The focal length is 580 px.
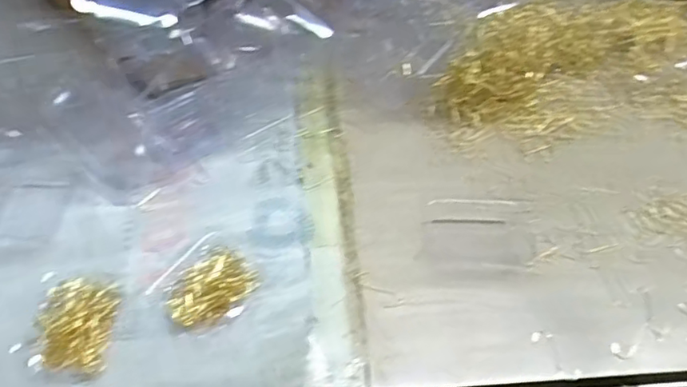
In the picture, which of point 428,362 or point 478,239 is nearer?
point 428,362

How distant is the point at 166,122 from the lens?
1.804 ft

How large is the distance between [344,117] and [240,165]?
0.123m

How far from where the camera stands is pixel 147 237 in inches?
18.99

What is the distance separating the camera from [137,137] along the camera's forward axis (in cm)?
53.1

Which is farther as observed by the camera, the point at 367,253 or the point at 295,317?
the point at 367,253

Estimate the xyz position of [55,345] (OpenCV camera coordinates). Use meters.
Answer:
(-0.201, 0.106, 0.406)

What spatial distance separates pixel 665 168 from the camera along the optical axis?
559 mm

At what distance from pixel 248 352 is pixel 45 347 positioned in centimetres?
14.1

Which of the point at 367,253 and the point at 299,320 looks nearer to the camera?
the point at 299,320

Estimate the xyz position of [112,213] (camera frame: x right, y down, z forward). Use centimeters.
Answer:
(-19.7, 1.7, 49.4)

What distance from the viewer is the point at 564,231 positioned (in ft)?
1.658

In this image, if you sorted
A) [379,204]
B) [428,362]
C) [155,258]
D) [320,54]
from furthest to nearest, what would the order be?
[320,54] > [379,204] > [155,258] > [428,362]

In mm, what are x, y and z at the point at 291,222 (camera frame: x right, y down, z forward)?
(-44, 25, 496)

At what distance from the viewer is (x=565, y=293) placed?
46.1cm

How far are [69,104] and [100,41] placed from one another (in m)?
0.064

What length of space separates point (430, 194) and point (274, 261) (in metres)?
0.157

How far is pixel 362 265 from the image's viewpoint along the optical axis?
1.553 feet

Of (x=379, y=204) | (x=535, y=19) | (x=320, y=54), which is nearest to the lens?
(x=379, y=204)

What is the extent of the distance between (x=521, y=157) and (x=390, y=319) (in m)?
0.225

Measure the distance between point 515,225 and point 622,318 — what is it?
112 mm

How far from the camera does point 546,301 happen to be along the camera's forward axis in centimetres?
45.6

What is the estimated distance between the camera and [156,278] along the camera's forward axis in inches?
17.72
